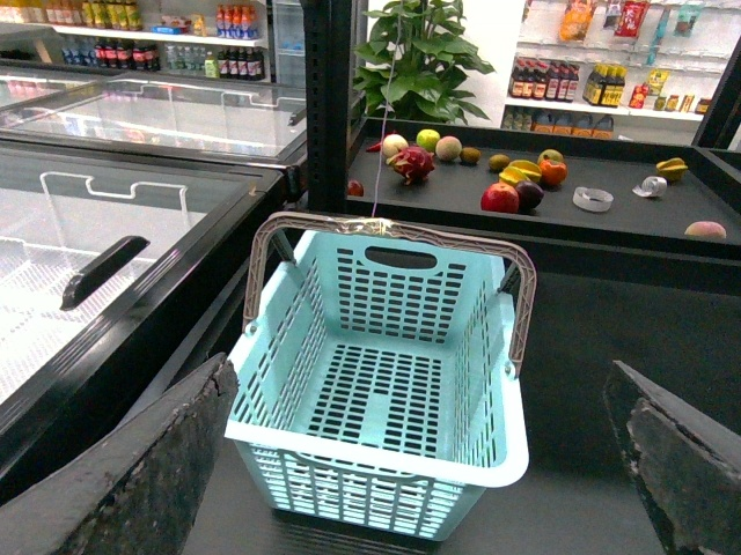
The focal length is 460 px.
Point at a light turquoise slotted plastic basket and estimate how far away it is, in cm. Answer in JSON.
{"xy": [376, 415], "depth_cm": 65.0}
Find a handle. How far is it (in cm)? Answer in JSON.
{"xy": [83, 283], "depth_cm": 57.4}
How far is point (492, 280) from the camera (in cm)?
61.9
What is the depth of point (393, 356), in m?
0.752
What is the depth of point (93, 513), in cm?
6.0
